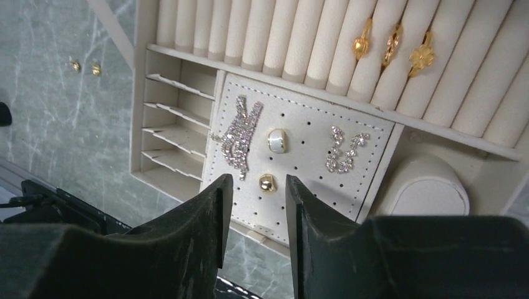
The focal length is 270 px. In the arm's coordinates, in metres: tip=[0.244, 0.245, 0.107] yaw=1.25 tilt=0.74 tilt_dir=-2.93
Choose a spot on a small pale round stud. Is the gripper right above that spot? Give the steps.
Small pale round stud: at (276, 136)
Where the gripper would land: (275, 170)
Error right in the picture ≈ 0.002 m
Error up in the picture ≈ 0.023 m
Picture right, in the arm's axes = (cos(yaw), sin(yaw)) = (cos(1.25), sin(1.25)) = (0.315, 0.949)
Picture up, in the arm's axes = (-sin(yaw), cos(yaw)) = (-0.949, 0.315)
Move = error right · picture right + error up · picture up = 0.002 · (0.315, 0.949) + 0.023 · (-0.949, 0.315) = (-0.021, 0.009) m
Goal = tip + move = (0.244, 0.245) + (-0.021, 0.009) = (0.223, 0.254) m
Length of the move = √((-0.021)² + 0.009²) = 0.023 m
Lined up (within 0.02 m)? 0.023 ≥ 0.02, so no
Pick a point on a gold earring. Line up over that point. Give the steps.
Gold earring: at (423, 55)
Where the gripper would land: (275, 170)
Error right in the picture ≈ 0.073 m
Error up in the picture ≈ 0.065 m
Picture right, in the arm's axes = (cos(yaw), sin(yaw)) = (cos(1.25), sin(1.25)) = (0.315, 0.949)
Picture up, in the arm's axes = (-sin(yaw), cos(yaw)) = (-0.949, 0.315)
Move = error right · picture right + error up · picture up = 0.073 · (0.315, 0.949) + 0.065 · (-0.949, 0.315) = (-0.039, 0.090) m
Goal = tip + move = (0.244, 0.245) + (-0.039, 0.090) = (0.205, 0.335) m
Length of the move = √((-0.039)² + 0.090²) = 0.098 m
Lined up to begin with (within 0.02 m)? 0.098 ≥ 0.02, so no
